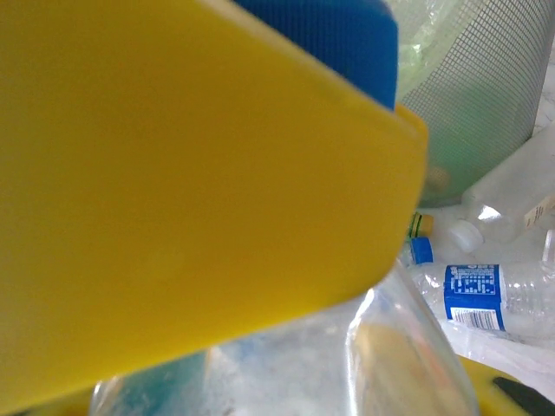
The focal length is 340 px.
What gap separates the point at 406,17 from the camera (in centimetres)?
21.3

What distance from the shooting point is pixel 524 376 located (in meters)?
0.237

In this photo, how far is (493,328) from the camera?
0.910 feet

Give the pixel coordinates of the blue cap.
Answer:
(338, 35)

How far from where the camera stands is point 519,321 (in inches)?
10.59

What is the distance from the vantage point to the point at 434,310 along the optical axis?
30.0 centimetres

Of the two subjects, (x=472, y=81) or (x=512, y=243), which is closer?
(x=472, y=81)

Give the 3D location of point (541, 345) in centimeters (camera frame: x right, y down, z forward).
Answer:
(22.1, 11.2, 28.3)

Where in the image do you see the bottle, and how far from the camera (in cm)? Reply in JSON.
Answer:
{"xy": [519, 189], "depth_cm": 32.5}

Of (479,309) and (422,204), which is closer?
(479,309)

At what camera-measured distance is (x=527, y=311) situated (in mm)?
268

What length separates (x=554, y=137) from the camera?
0.339 m

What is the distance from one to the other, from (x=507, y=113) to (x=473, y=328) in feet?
0.638

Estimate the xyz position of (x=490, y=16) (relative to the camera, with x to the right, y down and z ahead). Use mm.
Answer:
(146, -133, 232)

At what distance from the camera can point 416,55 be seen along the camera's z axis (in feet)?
0.763

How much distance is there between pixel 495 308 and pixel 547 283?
0.054 metres

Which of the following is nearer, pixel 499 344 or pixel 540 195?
pixel 499 344

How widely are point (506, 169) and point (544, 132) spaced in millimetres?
58

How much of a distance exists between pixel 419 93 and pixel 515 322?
19.8cm
